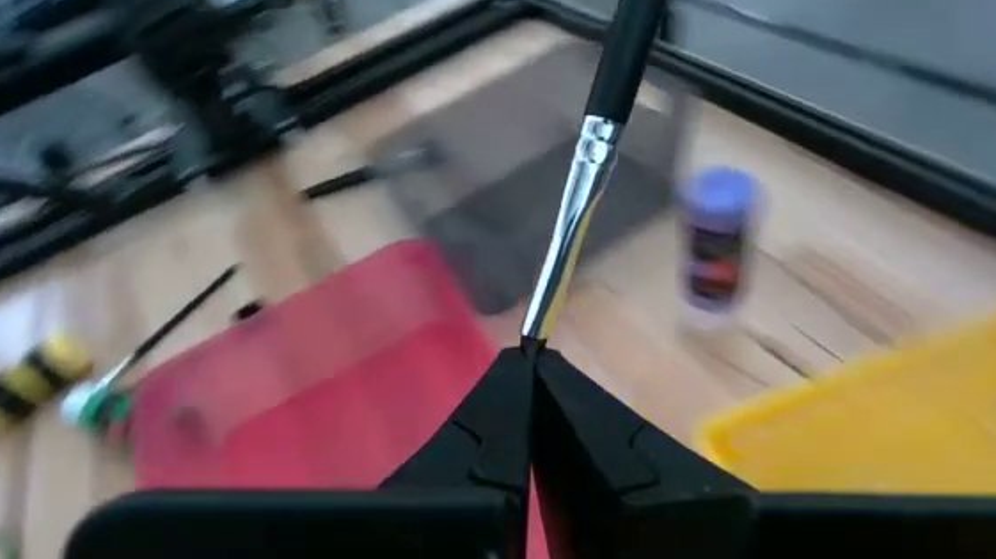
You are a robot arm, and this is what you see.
If both were identical tools, which would look smaller to this wrist camera, the purple bottle @ [721, 190] or the dark handle @ [631, 32]?
The purple bottle

Which vertical rule-of-thirds line is the yellow tray @ [920, 423] nearer to: left or right?
Right

If a photographer sorted just the dark handle @ [631, 32] and the purple bottle @ [721, 190] into near and far layers, would the dark handle @ [631, 32] go in the foreground or the background?
The foreground

If this photo were printed on thin paper, held up to a light and viewed from the back, on which side would the purple bottle @ [721, 190] be: left or right?
Left

